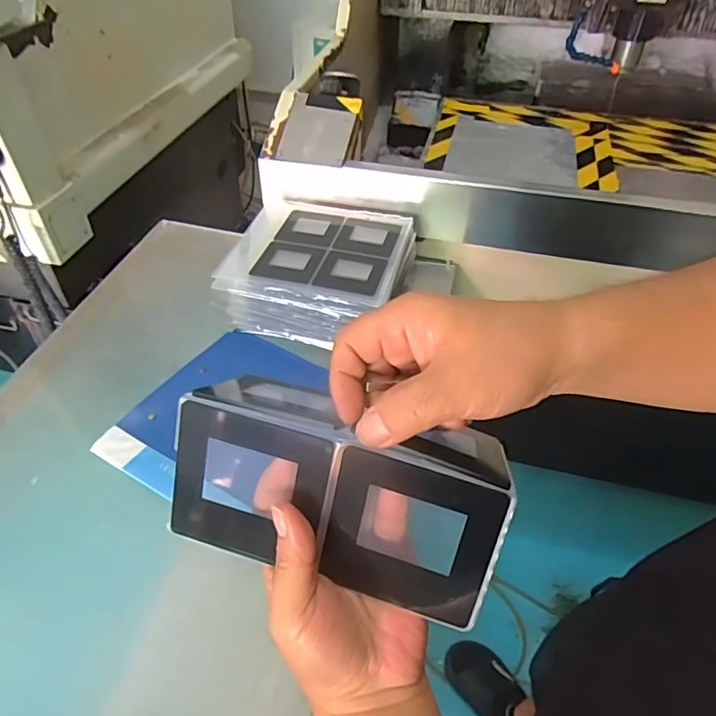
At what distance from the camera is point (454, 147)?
1.13 meters

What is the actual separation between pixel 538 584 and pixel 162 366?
1.00 meters

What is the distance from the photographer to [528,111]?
126.9 centimetres

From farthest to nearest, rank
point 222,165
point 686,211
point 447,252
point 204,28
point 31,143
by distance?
point 222,165 > point 204,28 > point 31,143 > point 447,252 > point 686,211

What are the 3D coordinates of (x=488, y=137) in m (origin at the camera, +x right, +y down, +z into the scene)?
(0.288, -0.488, 1.192)

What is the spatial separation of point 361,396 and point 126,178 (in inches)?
52.16

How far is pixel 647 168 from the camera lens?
1086 millimetres

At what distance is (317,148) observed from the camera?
0.82 metres

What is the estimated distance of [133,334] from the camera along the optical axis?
0.79 m

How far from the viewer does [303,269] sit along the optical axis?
71.5 centimetres

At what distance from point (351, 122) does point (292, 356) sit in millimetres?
395

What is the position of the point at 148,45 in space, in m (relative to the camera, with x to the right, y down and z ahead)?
(-0.580, -0.864, 1.490)

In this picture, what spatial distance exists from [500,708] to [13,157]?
4.682 ft

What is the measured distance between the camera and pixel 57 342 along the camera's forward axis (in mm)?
724

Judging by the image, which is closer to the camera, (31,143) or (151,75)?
(31,143)

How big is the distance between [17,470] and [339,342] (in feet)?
1.93

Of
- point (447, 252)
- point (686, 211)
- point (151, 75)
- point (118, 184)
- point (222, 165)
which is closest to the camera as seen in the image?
point (686, 211)

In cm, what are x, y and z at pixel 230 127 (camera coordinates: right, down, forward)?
(-48.9, -88.3, 206.6)

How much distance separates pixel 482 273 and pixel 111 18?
1.16 meters

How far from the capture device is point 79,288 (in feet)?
4.46

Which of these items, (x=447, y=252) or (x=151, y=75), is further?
(x=151, y=75)

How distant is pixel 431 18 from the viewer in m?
1.34

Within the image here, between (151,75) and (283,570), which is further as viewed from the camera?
(151,75)
